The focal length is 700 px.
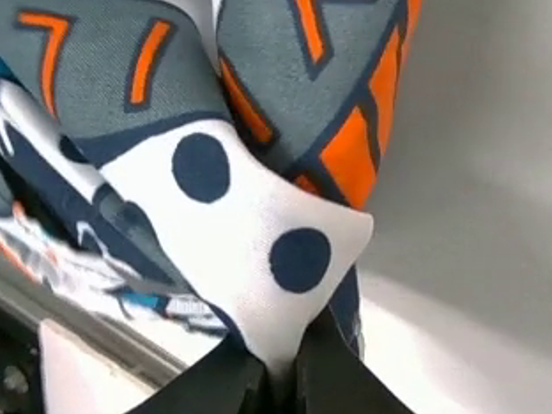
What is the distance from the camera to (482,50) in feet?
0.654

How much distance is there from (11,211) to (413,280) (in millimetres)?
133

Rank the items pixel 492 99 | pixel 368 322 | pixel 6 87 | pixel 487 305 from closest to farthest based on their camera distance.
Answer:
pixel 6 87 < pixel 492 99 < pixel 487 305 < pixel 368 322

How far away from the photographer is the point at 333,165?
0.118m

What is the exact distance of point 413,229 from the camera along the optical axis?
0.770 ft

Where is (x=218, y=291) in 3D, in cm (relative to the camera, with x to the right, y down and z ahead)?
(-0.9, 1.4, 11.2)

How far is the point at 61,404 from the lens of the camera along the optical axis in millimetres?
431

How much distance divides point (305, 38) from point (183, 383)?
0.059 metres

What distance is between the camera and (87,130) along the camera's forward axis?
0.132 m

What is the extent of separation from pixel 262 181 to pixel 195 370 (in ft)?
0.103

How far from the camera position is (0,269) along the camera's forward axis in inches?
17.09

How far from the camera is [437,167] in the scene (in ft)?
0.725

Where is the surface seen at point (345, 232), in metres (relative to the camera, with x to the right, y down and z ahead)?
(0.012, 0.004, 0.114)

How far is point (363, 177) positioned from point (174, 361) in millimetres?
255

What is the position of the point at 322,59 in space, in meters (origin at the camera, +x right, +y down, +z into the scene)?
(0.008, -0.025, 0.116)

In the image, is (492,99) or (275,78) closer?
(275,78)

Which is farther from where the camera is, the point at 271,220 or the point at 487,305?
the point at 487,305

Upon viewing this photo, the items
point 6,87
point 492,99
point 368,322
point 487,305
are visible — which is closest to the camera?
point 6,87

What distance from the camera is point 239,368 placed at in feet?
0.321

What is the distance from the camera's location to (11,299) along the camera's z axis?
427 millimetres

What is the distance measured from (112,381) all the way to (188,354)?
6.7 centimetres

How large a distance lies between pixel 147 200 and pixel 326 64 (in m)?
0.038

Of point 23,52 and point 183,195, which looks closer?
point 183,195
